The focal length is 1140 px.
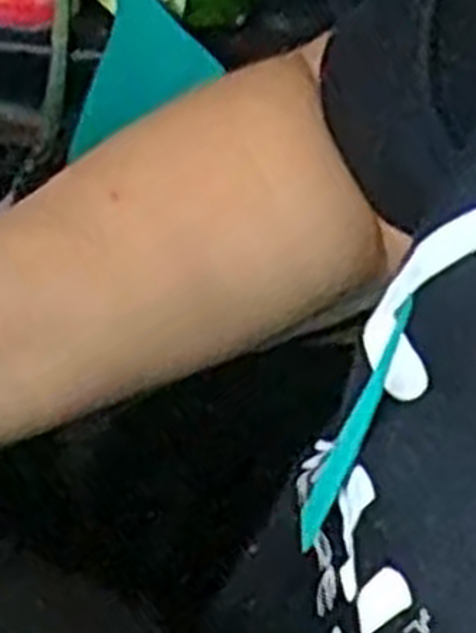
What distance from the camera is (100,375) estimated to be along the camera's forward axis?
34.8 centimetres

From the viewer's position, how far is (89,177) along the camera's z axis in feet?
1.181

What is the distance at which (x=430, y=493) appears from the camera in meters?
0.245

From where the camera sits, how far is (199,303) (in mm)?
364

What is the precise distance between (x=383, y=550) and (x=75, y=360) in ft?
0.411

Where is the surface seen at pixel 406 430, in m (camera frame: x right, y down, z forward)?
(0.037, 0.025, 0.250)

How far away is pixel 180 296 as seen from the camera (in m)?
0.360

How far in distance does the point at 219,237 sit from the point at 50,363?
0.068m

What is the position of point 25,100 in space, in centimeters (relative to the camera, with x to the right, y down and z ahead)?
(-11.7, -11.7, 64.6)

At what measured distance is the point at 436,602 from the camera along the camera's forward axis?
0.242m

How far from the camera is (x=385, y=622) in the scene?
257 mm

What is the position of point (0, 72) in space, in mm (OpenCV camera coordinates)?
(-129, -131, 641)

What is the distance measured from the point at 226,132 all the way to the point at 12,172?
1.057 feet

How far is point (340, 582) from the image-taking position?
312 mm

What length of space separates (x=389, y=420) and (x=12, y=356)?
126 millimetres

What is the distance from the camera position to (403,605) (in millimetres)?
250
